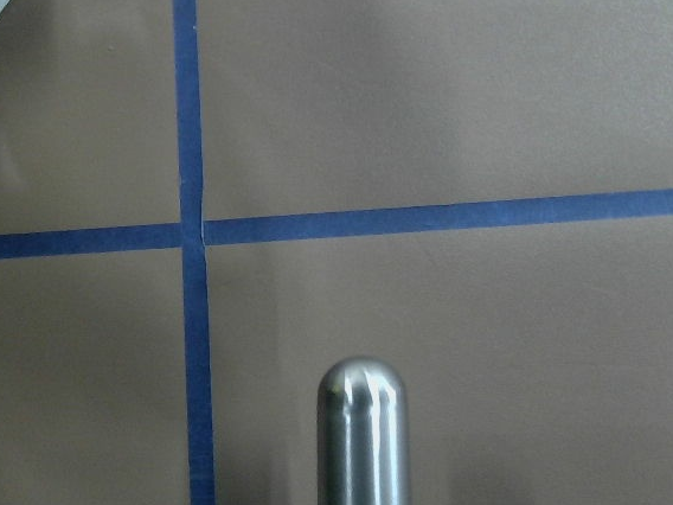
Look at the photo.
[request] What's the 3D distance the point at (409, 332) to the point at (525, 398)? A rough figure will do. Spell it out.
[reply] five centimetres
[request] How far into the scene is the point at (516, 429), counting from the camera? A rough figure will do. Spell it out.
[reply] twenty centimetres
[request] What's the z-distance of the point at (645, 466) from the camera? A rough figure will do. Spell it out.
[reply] twenty centimetres
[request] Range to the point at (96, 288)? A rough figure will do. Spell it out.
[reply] twenty-two centimetres
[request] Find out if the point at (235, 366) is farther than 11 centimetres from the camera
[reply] yep
